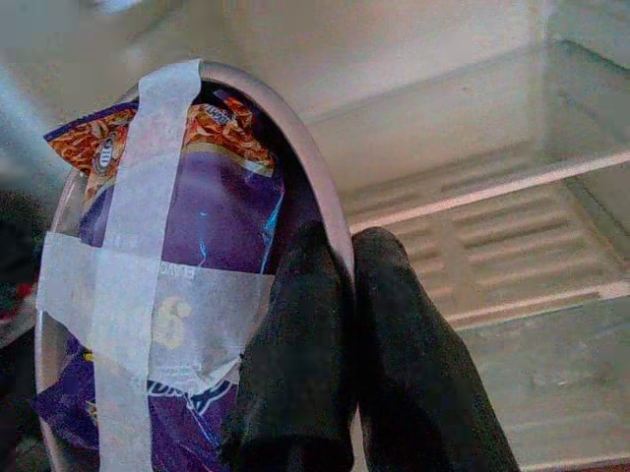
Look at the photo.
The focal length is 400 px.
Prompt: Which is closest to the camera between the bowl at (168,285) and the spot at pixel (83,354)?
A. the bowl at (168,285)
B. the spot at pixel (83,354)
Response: A. the bowl at (168,285)

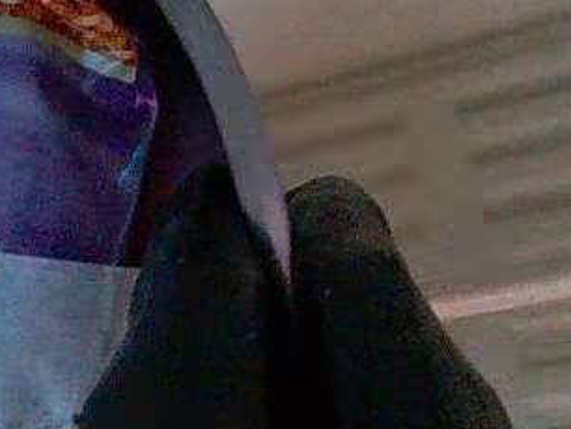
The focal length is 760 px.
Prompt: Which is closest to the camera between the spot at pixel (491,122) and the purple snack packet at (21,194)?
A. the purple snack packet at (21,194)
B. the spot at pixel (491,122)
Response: A. the purple snack packet at (21,194)

